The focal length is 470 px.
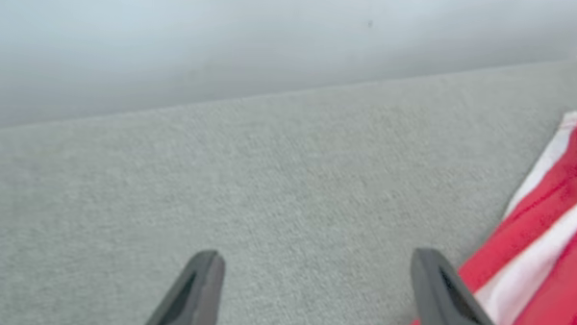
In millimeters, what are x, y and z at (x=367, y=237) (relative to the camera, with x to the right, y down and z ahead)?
(45, 43, 267)

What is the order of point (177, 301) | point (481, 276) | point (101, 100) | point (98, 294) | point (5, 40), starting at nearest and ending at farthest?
point (177, 301) → point (98, 294) → point (481, 276) → point (5, 40) → point (101, 100)

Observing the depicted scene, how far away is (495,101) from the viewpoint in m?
0.374

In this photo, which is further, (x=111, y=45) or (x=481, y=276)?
(x=111, y=45)

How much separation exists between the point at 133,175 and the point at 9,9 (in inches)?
8.56

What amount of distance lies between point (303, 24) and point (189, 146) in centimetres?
26.1

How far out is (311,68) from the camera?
566mm

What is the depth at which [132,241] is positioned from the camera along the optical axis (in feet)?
0.792

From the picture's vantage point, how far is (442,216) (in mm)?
286

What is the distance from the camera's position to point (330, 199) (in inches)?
10.99

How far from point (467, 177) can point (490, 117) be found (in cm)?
7.4

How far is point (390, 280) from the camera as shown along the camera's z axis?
25.2 cm

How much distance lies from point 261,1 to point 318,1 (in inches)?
2.40

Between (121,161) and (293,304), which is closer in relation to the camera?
(293,304)

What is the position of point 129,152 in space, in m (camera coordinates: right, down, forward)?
(-0.093, -0.005, 0.279)

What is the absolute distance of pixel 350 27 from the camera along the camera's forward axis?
20.76 inches

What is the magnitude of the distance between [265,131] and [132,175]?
3.44 inches

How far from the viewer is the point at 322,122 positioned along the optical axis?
0.324m

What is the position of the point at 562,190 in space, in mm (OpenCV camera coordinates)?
(177, 18, 300)

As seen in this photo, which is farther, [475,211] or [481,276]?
[475,211]

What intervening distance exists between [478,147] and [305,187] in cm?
13.7

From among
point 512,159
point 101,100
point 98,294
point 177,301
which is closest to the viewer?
point 177,301

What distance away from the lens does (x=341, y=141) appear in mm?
314
